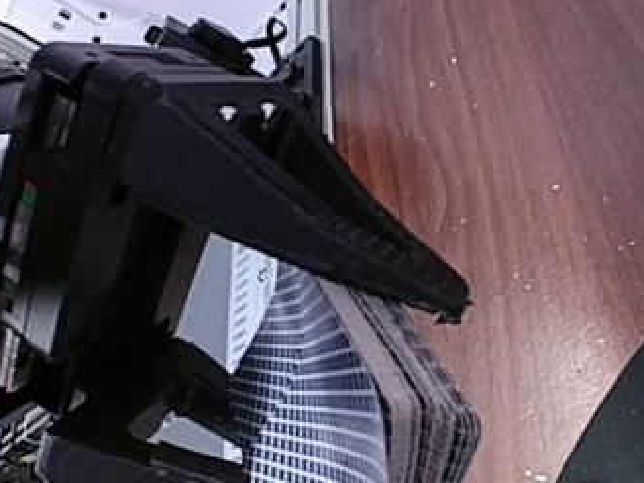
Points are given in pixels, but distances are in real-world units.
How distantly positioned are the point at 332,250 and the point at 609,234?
0.655 ft

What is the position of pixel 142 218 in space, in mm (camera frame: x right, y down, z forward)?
(-46, -5, 167)

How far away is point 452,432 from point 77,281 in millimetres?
84

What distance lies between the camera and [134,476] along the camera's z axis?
0.152m

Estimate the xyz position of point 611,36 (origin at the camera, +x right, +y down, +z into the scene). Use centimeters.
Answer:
(15.3, -10.8, 31.9)

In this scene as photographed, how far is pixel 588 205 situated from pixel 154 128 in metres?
0.238

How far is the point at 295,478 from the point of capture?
126mm

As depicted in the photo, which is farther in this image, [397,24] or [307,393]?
[397,24]

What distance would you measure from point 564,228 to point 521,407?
0.088m

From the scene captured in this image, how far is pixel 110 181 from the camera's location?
13.3 centimetres

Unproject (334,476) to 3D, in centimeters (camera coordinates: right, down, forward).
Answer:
(0.2, 4.0, 10.8)

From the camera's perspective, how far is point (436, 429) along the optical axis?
0.101 m

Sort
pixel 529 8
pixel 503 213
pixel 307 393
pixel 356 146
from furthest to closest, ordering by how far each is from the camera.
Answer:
pixel 356 146, pixel 529 8, pixel 503 213, pixel 307 393

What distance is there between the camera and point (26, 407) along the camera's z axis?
6.53 inches

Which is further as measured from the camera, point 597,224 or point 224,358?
point 224,358

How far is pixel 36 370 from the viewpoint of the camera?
6.58 inches

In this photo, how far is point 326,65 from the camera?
56.1 cm

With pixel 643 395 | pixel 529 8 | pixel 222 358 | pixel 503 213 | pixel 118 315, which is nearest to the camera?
pixel 118 315

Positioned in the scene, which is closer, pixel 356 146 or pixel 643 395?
pixel 643 395

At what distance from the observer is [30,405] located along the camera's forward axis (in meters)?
0.167

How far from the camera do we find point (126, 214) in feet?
0.478

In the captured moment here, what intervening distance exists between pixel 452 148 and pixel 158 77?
0.292 meters
